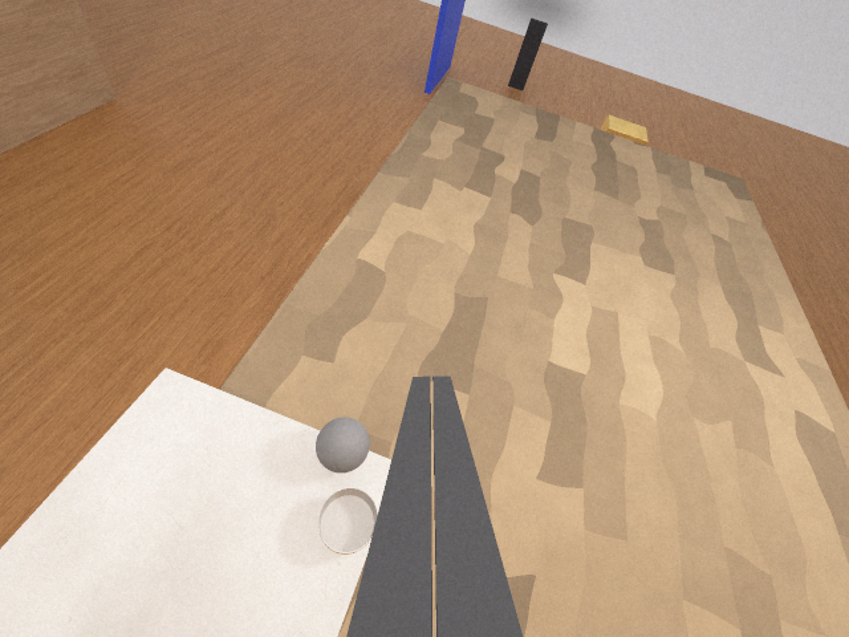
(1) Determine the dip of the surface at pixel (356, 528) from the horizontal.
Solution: 0 degrees
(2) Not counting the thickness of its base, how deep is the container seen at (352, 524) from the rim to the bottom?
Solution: 2 centimetres
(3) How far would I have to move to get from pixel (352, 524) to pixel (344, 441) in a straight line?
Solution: 8 centimetres
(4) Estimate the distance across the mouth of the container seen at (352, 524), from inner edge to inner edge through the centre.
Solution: 6 centimetres
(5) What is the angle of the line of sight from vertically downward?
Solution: 39 degrees
